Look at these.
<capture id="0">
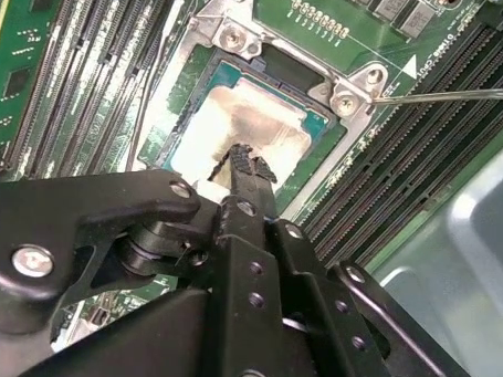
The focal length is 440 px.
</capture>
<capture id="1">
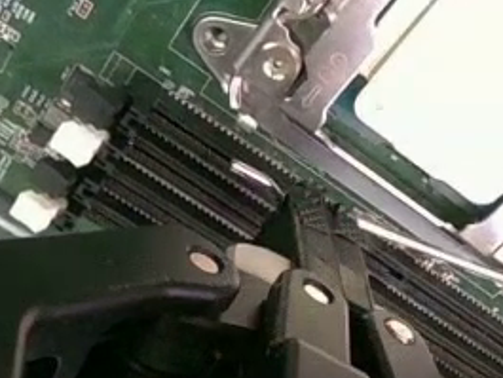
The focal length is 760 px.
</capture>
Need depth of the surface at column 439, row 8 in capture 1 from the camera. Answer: 5.6 in
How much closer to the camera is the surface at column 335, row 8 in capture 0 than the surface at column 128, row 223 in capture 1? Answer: 1.1 in
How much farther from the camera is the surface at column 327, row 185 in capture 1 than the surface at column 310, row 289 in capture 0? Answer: 2.8 in
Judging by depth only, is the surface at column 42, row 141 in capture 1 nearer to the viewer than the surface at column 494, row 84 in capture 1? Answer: no
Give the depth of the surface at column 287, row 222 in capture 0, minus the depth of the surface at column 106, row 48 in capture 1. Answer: -1.1 in
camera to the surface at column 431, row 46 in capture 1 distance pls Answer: 5.7 in
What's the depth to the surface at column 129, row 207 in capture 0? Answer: 3.7 in
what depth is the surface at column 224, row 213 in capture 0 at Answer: 4.5 in
